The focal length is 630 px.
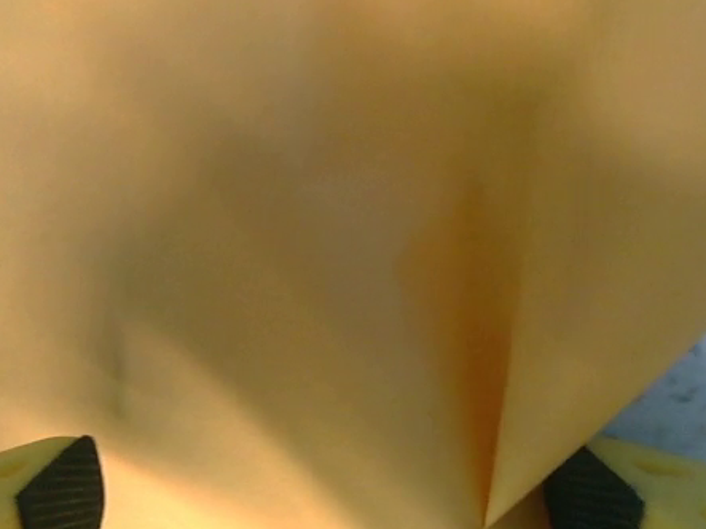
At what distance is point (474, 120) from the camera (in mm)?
89

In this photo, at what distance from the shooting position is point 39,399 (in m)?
0.107

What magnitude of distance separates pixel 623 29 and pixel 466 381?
54 millimetres

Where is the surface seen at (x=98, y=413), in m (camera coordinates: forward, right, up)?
(0.106, -0.044, -0.026)

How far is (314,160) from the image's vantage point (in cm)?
9.3

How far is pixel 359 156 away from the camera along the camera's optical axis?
92 millimetres

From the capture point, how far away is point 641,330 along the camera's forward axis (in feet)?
0.297

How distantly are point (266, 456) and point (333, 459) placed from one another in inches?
0.44

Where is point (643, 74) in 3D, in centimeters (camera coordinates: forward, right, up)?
(8.4, 3.9, 2.6)

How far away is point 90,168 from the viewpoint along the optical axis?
3.85 inches

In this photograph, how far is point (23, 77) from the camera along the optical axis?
97mm

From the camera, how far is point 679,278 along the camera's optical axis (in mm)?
88

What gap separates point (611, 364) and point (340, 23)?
63 millimetres

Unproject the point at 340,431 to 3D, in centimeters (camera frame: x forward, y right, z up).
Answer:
(10.0, -0.2, -2.6)

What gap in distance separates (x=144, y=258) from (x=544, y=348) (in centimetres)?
6.3

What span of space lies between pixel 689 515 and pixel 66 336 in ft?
0.303

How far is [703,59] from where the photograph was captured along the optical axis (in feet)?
0.272

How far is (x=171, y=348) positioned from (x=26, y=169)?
38 millimetres
